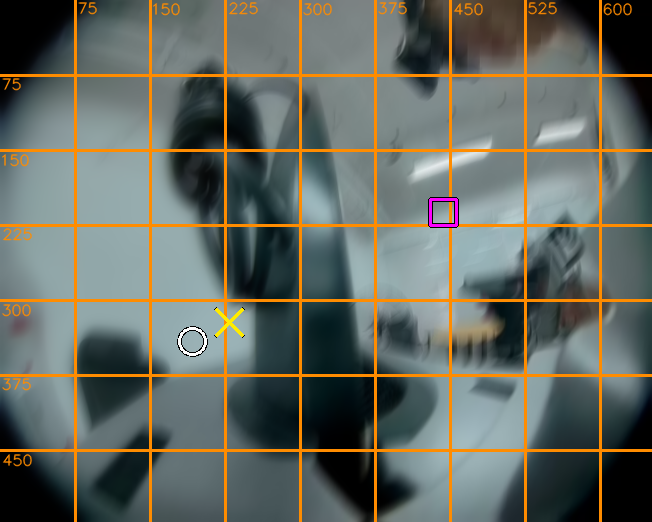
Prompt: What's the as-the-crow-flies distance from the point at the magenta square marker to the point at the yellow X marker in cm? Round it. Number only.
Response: 296

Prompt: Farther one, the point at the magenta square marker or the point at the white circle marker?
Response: point at the magenta square marker

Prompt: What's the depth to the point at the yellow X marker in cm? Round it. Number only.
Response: 46

